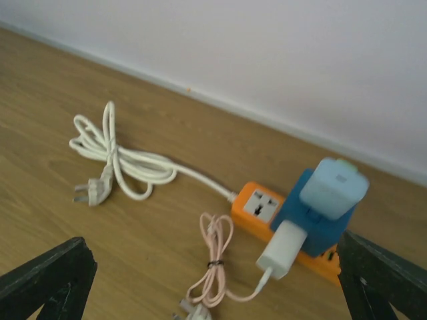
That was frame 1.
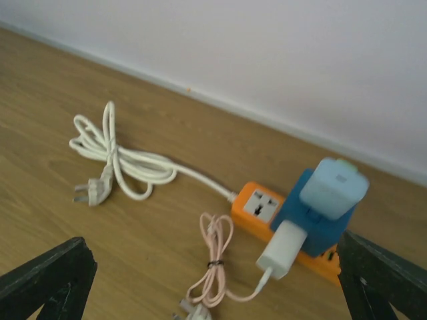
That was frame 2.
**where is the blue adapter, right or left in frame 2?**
right

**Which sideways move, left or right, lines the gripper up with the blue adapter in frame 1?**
right

